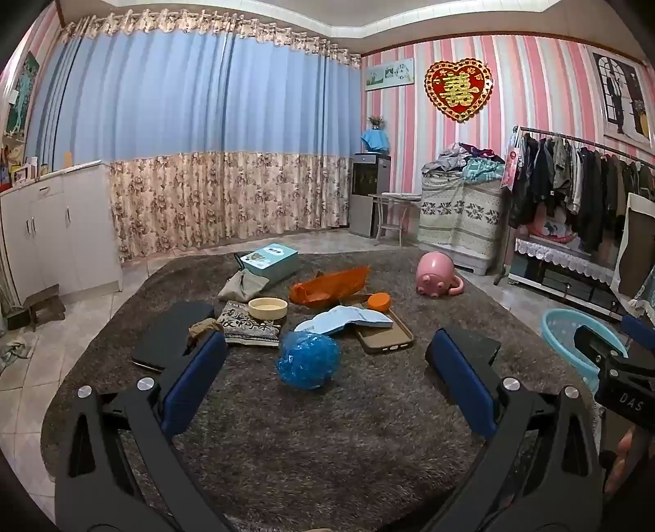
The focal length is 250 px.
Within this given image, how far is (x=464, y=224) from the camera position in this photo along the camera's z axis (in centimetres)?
197.0

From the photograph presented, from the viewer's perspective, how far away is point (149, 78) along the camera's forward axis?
1397 mm

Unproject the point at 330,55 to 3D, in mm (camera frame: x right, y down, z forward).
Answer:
(35, -2660, 2495)

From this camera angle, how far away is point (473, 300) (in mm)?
435

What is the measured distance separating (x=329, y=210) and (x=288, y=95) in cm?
152.8

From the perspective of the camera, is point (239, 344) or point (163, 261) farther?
point (163, 261)

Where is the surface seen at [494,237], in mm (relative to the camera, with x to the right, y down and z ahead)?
(1441, -199, 1846)

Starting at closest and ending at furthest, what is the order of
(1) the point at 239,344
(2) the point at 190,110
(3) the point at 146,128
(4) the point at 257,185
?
(1) the point at 239,344 < (3) the point at 146,128 < (2) the point at 190,110 < (4) the point at 257,185

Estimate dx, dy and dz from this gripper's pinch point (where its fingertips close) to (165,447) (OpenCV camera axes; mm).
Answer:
(-39, 11, -92)

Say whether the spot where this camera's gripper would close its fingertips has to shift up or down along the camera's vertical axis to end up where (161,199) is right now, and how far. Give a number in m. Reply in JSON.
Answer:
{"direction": "up", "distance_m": 0.597}

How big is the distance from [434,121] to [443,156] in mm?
747

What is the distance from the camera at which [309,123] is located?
2.644m

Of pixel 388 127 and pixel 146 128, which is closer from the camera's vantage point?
pixel 146 128

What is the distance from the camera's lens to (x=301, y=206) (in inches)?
116.50

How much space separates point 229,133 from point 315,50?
159.6 centimetres

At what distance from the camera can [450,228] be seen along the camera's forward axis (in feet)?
6.775

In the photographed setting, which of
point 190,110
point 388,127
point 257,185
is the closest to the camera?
point 190,110

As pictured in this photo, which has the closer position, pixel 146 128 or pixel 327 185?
pixel 146 128

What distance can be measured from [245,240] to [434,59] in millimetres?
3101

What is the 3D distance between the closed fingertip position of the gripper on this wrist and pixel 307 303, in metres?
0.283

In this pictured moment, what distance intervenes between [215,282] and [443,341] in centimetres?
47.7

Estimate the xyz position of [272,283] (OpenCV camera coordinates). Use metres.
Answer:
(-0.109, 0.045, 0.486)

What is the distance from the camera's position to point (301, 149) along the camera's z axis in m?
2.700

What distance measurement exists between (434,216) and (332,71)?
226.0cm

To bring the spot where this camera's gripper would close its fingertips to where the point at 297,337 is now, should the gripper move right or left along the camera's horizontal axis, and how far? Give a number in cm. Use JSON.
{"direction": "left", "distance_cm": 3.3}

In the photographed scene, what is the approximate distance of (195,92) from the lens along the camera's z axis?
5.749 ft

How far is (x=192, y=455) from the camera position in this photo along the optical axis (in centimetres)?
15.0
